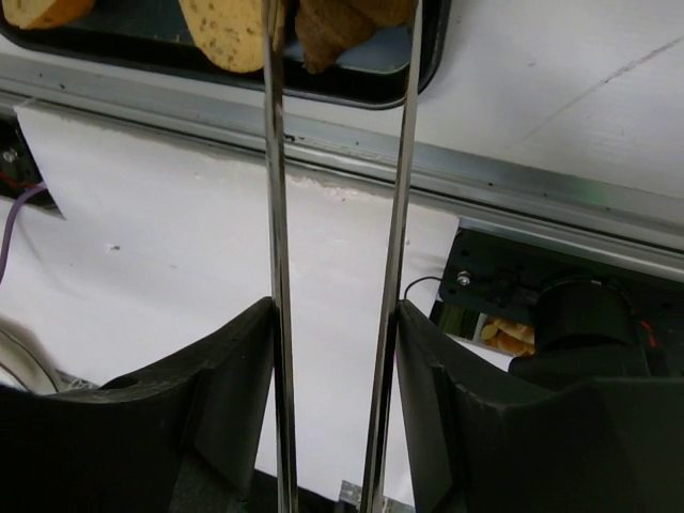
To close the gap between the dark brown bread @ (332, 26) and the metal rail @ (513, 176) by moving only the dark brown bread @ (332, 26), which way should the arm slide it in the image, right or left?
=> right
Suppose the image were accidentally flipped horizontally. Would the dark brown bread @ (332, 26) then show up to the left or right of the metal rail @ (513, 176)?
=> right
